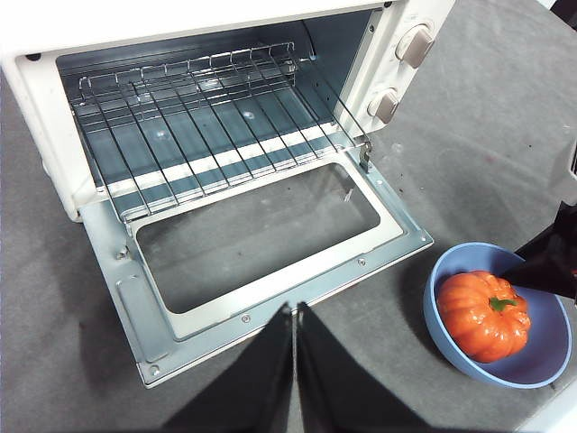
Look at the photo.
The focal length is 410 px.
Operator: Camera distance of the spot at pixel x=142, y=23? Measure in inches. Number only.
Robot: 9.5
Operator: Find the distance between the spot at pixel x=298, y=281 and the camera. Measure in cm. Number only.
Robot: 36.0
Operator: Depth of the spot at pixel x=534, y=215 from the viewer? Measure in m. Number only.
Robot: 0.527
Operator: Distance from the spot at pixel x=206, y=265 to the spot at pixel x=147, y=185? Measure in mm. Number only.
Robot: 92
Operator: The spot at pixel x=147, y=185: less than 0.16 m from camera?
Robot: No.
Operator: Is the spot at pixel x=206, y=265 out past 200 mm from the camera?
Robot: Yes.
